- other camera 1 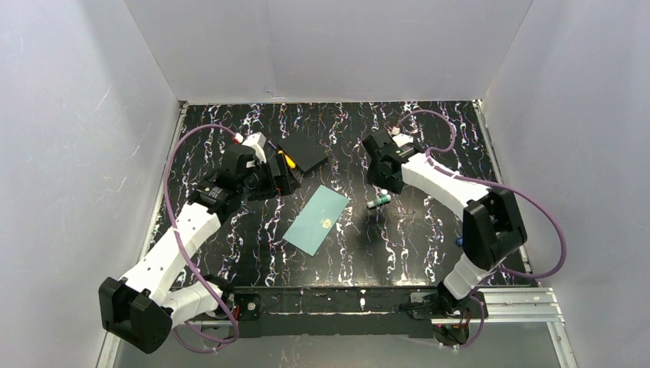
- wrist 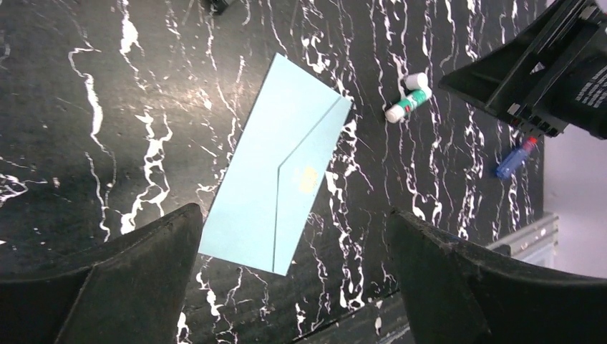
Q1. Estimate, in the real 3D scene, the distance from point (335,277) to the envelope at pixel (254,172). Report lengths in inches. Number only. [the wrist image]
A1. 7

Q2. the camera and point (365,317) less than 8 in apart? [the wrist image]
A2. no

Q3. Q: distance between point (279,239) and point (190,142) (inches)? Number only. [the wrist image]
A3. 6

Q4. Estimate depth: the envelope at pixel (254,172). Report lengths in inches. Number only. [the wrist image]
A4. 13

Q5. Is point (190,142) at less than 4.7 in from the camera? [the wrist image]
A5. no

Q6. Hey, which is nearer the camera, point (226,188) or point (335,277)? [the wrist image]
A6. point (226,188)

